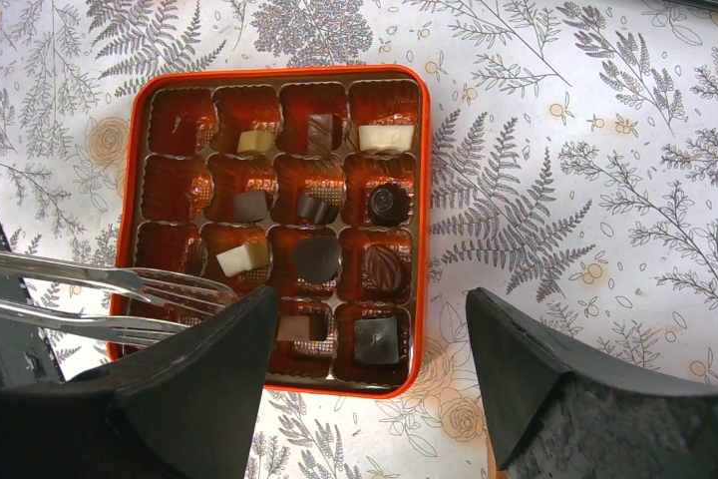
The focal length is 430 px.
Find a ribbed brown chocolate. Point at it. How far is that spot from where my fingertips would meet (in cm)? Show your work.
Where the fingertips would meet: at (371, 297), depth ≈ 14.9 cm
Ribbed brown chocolate: at (388, 274), depth ≈ 27.2 cm
Forward = object depth - fingertip depth = 27.2 - 14.9 = 12.3 cm
Right of the fingertips ≈ 1.0 cm
Down from the fingertips ≈ 0.1 cm
Straight-line distance = √(forward² + right² + down²) = √(12.3² + 1.0² + 0.1²) = 12.3 cm
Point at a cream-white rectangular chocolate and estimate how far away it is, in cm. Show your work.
Pixel: (243, 258)
Opposite edges: (220, 265), (269, 250)
Apparent size = √((269 - 220)² + (265 - 250)²) = 51 px
True size ≈ 3.2 cm
Depth = focal length × true size / apparent size = 430 × 3.2 / 51 = 27.0 cm
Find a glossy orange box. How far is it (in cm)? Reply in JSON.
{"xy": [193, 112], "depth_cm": 29.5}
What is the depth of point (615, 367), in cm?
8.0
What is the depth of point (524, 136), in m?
0.28
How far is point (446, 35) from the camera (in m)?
0.30
